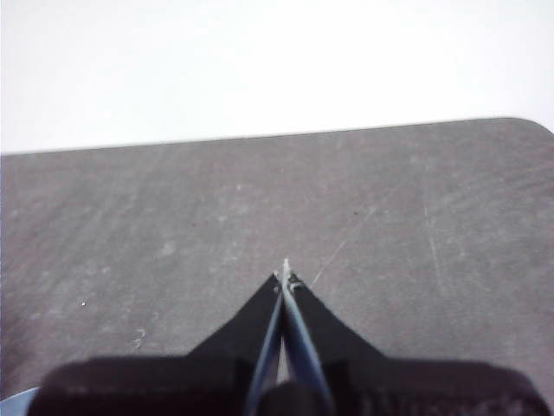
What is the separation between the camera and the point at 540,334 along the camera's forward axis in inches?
14.08

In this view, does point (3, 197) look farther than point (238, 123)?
No

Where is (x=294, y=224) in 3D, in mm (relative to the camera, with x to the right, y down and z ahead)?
(14, 24, 523)

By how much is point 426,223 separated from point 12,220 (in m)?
0.588

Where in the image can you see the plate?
[13, 401]

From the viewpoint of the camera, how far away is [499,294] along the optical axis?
1.311 ft

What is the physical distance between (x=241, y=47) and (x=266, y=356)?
0.682 meters

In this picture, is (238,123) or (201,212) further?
(238,123)

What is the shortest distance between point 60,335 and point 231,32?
1.744 feet

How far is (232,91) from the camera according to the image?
2.396 ft

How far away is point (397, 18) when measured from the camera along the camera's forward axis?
2.194ft

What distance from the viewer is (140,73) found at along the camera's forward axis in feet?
2.332

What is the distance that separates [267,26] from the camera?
2.203ft

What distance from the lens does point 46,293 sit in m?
0.446

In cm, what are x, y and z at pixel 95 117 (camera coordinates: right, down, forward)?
(-36.1, -17.2, 75.2)

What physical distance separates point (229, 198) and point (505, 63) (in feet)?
1.827

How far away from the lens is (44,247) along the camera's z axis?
1.696ft
